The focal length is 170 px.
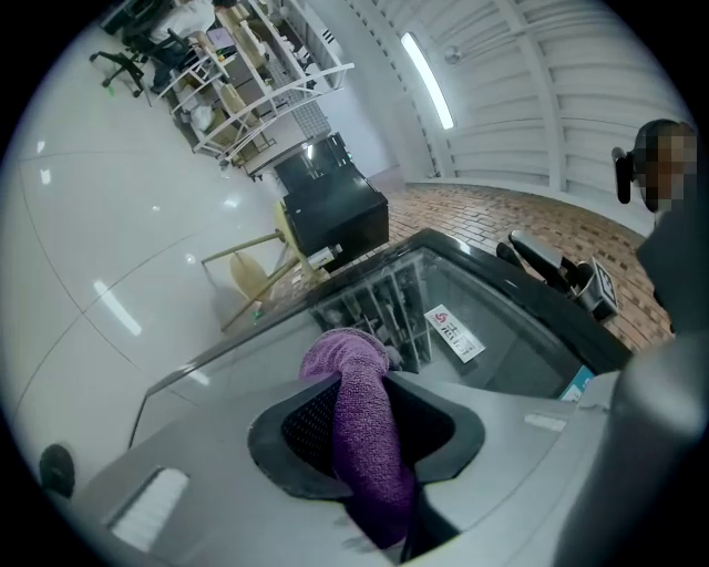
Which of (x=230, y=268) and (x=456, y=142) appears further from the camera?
(x=456, y=142)

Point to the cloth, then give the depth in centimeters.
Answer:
(360, 415), 7.6 centimeters

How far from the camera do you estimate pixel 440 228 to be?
3.539 ft

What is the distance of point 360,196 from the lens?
2.552ft

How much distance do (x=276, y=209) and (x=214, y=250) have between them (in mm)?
797

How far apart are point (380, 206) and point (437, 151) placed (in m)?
2.237

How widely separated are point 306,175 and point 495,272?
4490mm

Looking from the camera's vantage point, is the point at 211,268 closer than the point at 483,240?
No

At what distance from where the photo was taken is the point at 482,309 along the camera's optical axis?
133mm

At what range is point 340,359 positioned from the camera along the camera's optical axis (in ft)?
0.344

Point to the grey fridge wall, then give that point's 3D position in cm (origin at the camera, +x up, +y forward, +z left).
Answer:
(510,333), at (-4.0, 10.5, -12.1)

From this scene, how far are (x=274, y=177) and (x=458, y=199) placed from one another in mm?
4190

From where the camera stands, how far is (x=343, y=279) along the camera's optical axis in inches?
9.84

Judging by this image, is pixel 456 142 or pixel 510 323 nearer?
pixel 510 323

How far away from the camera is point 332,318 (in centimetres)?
21.9

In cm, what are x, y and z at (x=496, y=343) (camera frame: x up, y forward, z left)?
(-4.7, 10.6, -10.8)

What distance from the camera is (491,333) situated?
114 millimetres

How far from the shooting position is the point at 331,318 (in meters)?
0.220

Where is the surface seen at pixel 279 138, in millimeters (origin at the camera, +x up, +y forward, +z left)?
(2645, 2280, 1448)
